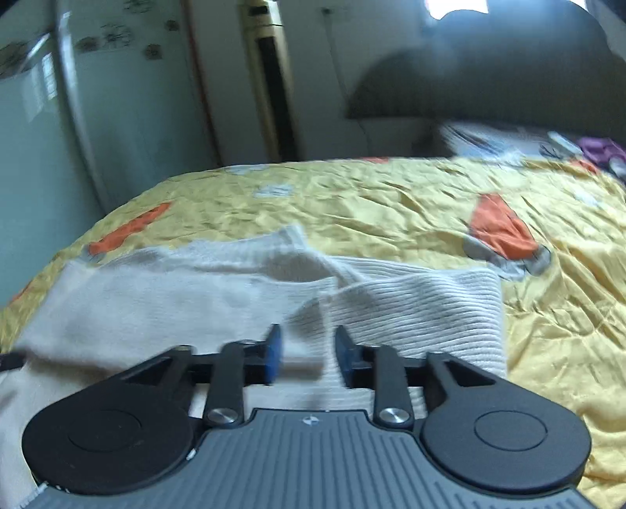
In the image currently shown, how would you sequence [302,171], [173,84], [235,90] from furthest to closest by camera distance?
[235,90] > [173,84] > [302,171]

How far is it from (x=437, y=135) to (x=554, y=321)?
1.014 metres

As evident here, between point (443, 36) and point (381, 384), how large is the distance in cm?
145.8

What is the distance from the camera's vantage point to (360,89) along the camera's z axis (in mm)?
1145

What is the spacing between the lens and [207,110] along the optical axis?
1.385 metres

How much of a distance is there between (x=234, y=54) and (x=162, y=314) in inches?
58.65

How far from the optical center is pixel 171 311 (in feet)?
0.763

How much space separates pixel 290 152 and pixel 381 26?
0.781m

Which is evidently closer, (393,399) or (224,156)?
(393,399)

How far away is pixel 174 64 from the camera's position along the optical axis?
3.573 feet

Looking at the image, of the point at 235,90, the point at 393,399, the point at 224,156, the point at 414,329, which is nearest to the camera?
the point at 393,399

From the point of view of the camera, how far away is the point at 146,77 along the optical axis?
3.085 feet

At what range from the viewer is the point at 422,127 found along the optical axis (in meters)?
1.178

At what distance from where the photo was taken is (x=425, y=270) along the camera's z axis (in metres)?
0.243

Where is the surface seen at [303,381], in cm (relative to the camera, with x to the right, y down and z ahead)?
(-0.3, 7.6, 17.5)

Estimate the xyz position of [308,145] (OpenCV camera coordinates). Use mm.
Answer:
(0, -562, 1331)

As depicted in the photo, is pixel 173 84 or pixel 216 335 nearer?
pixel 216 335

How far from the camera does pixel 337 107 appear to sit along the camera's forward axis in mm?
1207

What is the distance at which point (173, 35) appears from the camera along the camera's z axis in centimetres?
101.7

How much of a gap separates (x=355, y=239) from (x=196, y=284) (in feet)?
0.588

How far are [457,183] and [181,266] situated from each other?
0.440 meters

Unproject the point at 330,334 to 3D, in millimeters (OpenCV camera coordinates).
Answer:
(15, 48, 191)

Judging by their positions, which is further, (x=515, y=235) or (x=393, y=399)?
(x=515, y=235)
